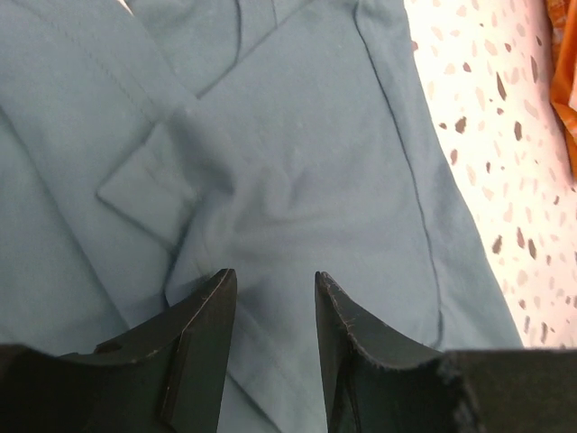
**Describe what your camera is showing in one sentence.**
Two black gripper fingers are held over a rumpled blue-grey cloth lying on a pale, speckled surface, with something shiny and orange at the upper right.

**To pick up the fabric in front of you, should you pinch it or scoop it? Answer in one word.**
Pinch

**Estimate the distance that separates the point at (x=149, y=184) and the surface at (x=115, y=189).**
1.3 centimetres

**Is the surface at (x=242, y=300) further back in the scene than the point at (x=149, y=184)? Return a boolean.**
true

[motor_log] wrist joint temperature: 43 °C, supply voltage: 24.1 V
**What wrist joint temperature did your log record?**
The log recorded a wrist joint temperature of 43 °C.

**Tell me the distance from the viewpoint to the surface at (x=364, y=58).**
22.7 centimetres

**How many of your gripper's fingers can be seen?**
Two fingers

**Work out how far the surface at (x=438, y=98) is from the surface at (x=483, y=233).**
11.5 centimetres

